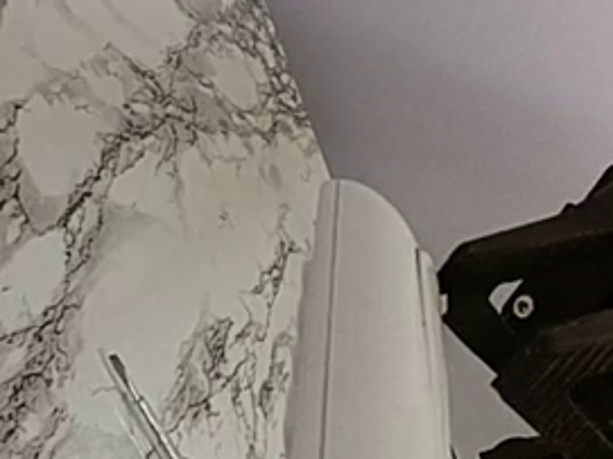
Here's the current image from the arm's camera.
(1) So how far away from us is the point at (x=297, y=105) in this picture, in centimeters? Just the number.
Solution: 66.7
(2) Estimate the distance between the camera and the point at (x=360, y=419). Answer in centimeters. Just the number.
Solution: 9.0
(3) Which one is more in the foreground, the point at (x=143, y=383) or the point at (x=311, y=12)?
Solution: point at (x=143, y=383)
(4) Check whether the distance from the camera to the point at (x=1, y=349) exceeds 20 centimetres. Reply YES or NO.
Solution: YES.
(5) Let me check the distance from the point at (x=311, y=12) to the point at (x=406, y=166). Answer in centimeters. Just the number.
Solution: 17.1
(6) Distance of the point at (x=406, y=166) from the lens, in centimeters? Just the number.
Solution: 71.5
